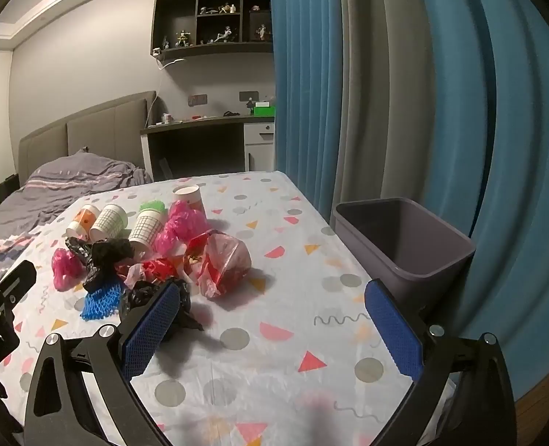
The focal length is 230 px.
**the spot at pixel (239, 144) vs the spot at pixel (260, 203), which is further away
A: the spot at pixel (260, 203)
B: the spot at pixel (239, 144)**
B

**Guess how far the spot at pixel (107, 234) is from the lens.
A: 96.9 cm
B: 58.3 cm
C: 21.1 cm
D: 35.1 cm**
D

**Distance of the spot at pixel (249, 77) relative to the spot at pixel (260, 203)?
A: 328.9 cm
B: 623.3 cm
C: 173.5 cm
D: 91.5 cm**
C

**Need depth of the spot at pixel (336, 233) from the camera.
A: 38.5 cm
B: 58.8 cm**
A

